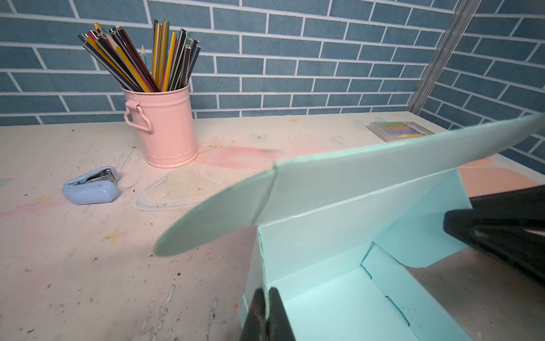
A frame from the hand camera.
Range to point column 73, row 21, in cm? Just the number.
37.1

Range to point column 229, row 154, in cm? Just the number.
38.6

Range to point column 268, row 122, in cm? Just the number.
51.6

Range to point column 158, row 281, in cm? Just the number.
19.8

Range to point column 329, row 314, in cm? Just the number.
18.7

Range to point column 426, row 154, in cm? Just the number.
8.8

